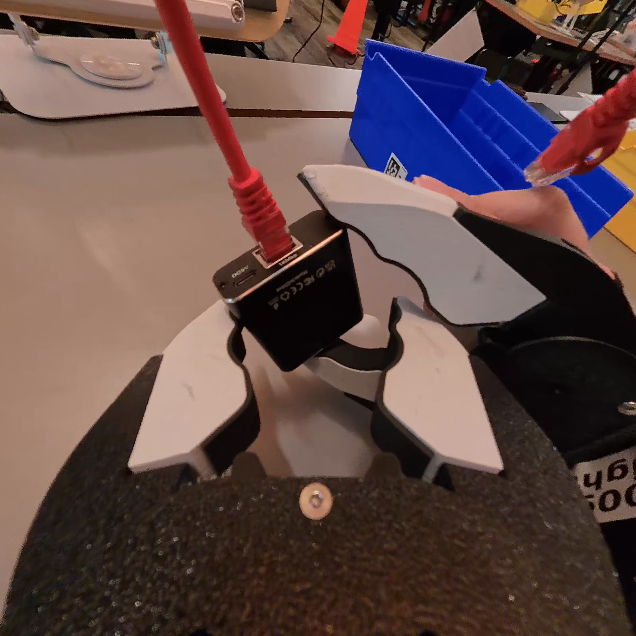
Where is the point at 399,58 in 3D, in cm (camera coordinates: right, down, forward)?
(10.3, -32.8, 33.8)

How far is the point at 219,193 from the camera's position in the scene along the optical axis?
0.277 meters

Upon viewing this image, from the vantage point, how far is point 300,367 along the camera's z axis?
20.7cm

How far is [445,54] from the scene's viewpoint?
2.498m

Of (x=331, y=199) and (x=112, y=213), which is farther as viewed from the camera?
(x=112, y=213)

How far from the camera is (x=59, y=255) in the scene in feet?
0.662

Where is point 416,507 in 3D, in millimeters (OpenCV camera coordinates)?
(18, 34, 48)

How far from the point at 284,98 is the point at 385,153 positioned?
20.5cm

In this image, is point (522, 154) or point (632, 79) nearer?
point (632, 79)

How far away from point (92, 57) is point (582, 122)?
1.602ft

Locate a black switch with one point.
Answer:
[302, 309]

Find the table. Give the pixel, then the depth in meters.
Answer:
[103,223], 0.225 meters

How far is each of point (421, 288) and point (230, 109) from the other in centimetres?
40.6

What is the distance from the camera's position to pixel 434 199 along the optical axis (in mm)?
84

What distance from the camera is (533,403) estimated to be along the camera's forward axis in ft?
0.341

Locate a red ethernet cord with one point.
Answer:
[220,113]

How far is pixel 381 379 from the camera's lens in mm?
79

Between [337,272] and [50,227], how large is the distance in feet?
0.812

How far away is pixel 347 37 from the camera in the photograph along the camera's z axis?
2559mm

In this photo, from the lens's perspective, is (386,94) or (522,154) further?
(522,154)
